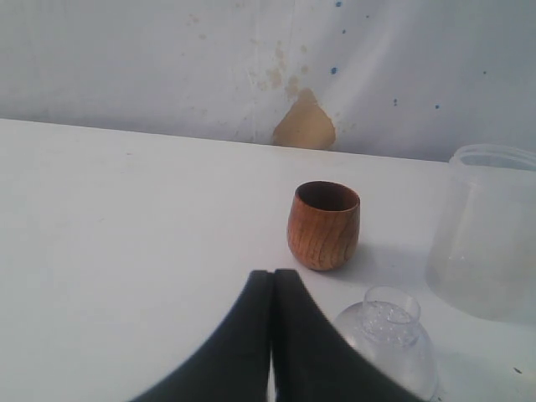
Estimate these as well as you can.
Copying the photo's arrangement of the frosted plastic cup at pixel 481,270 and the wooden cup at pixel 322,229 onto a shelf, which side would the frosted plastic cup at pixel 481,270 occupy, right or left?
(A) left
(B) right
B
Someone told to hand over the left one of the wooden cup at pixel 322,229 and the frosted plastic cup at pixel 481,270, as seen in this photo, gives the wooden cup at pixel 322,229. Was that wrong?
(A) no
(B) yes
A
